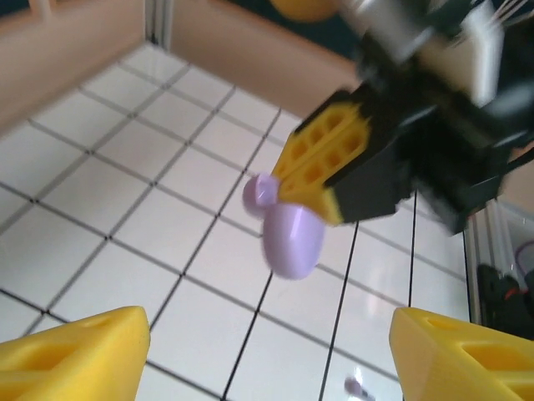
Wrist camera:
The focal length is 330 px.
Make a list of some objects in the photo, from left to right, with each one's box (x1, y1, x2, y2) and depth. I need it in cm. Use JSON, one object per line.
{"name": "small purple object", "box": [243, 174, 279, 219], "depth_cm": 16.1}
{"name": "clear plastic bin", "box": [501, 203, 534, 278], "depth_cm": 67.2}

